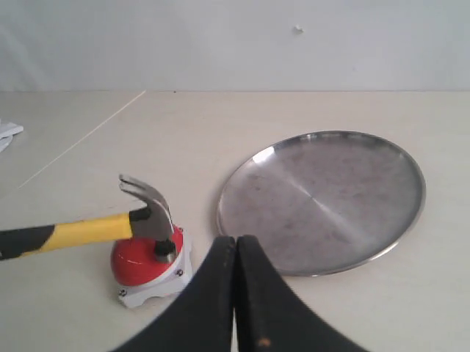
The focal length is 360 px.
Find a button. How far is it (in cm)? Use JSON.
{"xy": [136, 265], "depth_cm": 39.2}
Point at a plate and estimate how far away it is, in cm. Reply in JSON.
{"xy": [323, 193], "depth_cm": 46.5}
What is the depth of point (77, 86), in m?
1.176
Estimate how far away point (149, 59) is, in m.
0.886
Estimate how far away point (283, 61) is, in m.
0.675
